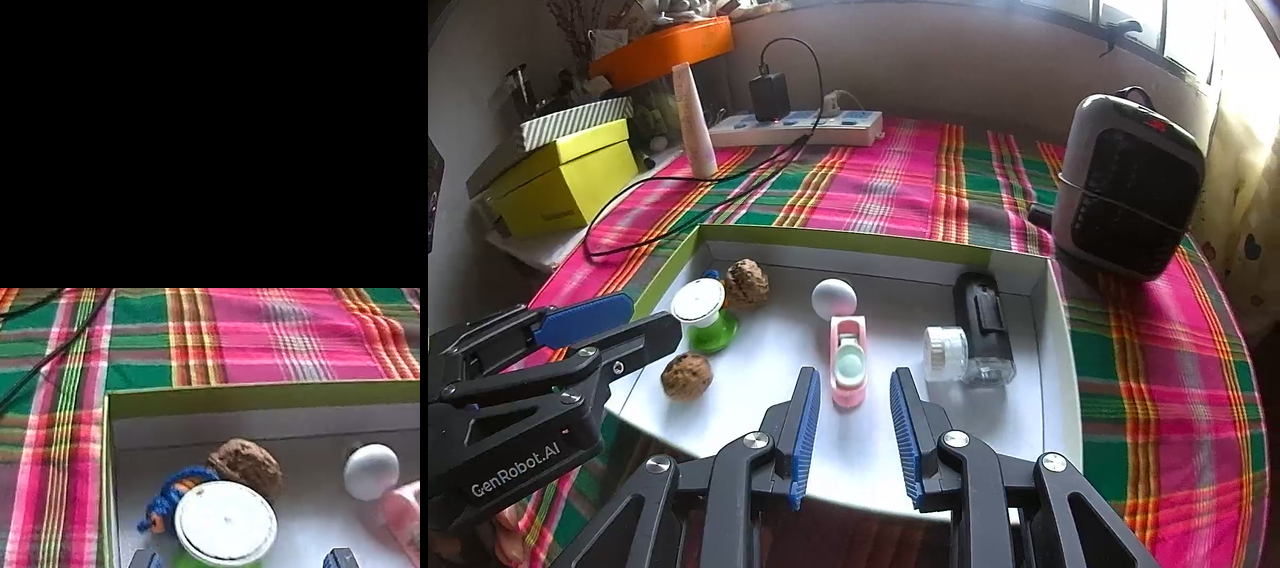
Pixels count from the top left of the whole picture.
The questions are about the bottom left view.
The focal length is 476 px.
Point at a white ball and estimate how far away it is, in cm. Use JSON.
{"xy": [371, 472], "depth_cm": 19.8}
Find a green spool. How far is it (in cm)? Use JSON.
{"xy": [224, 539], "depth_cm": 15.3}
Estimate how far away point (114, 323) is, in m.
0.288
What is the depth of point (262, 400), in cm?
21.1
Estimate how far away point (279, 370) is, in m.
0.268
